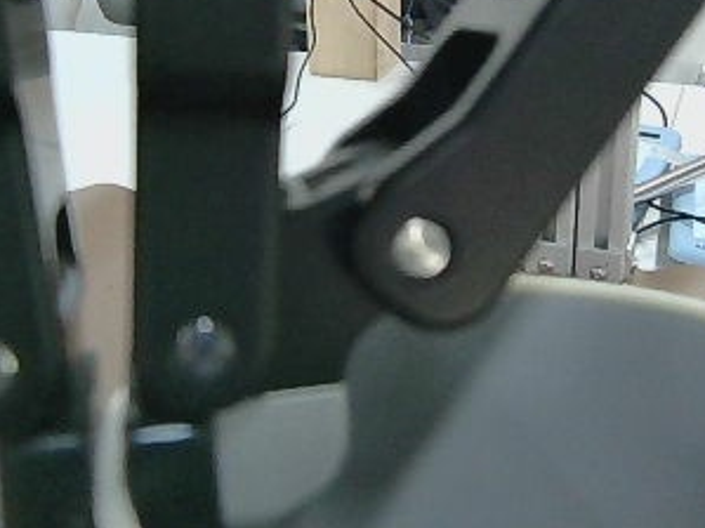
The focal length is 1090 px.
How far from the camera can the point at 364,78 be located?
1352mm

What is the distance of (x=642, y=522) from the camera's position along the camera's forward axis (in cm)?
14.6

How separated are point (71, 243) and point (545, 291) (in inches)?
2.66

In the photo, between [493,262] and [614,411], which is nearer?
[493,262]

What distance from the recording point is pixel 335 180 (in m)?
0.098

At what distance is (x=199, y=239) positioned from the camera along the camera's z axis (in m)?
0.089

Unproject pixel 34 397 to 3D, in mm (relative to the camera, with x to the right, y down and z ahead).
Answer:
(-25, 10, 90)

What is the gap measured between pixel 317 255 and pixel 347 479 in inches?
2.43

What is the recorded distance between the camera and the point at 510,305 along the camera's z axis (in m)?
0.148

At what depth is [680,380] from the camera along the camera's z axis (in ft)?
0.460

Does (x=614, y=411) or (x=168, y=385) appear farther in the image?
(x=614, y=411)

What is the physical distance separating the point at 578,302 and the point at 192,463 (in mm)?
68

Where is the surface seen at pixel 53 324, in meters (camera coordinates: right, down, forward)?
(-0.024, 0.005, 0.088)

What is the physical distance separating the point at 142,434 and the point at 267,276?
0.056 feet

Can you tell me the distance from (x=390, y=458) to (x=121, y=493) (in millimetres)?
64

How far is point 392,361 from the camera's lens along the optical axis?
149 mm

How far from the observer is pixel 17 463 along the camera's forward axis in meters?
0.093

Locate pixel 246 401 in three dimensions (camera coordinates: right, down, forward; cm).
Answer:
(-0.9, 1.2, 9.5)

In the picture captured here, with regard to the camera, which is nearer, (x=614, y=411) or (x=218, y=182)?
(x=218, y=182)

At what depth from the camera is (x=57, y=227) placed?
96mm
